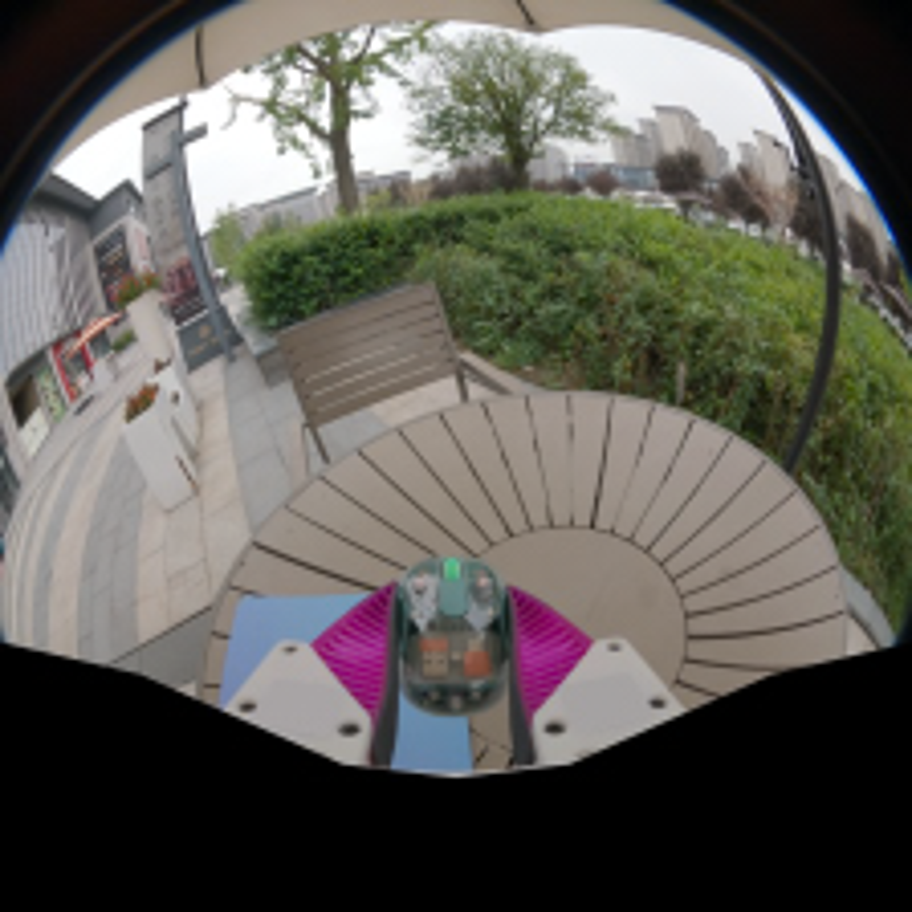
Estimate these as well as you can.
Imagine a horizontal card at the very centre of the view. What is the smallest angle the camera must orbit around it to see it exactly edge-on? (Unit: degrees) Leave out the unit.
40

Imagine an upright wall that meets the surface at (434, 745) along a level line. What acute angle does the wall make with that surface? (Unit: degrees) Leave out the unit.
89

